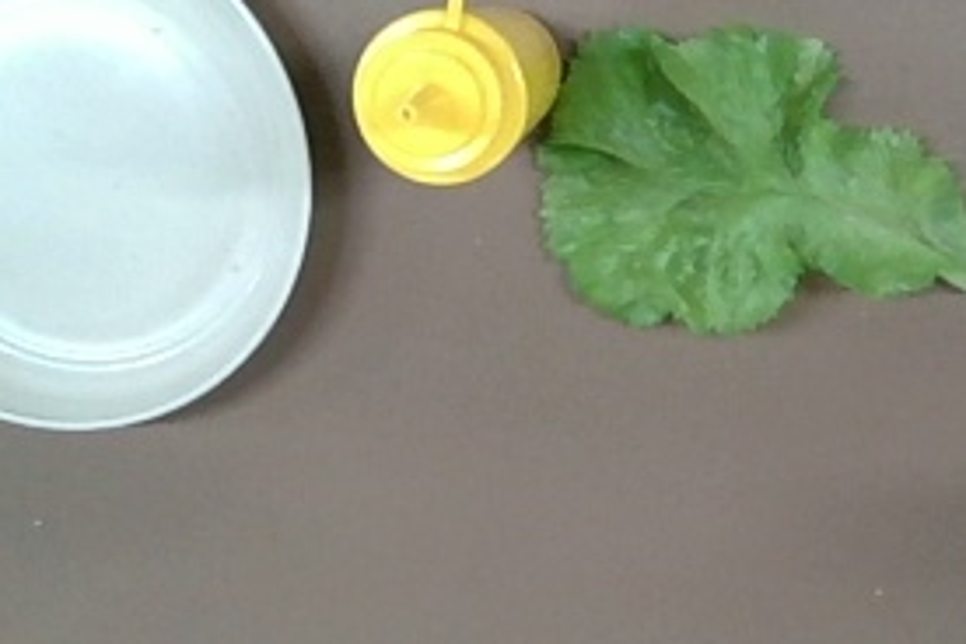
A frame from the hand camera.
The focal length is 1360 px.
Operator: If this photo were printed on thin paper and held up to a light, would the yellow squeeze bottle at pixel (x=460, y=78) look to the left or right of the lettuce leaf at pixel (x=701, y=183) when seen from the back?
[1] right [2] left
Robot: 1
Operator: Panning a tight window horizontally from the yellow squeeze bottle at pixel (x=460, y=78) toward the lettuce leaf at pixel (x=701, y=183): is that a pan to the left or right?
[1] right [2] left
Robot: 1
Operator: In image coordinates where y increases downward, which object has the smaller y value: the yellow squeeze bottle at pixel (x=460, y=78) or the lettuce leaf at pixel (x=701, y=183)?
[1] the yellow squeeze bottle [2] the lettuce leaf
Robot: 1
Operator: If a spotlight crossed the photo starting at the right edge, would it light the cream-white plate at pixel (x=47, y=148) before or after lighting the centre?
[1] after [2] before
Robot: 1
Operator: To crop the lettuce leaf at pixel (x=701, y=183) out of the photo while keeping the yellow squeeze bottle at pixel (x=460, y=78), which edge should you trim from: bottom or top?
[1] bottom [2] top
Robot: 1
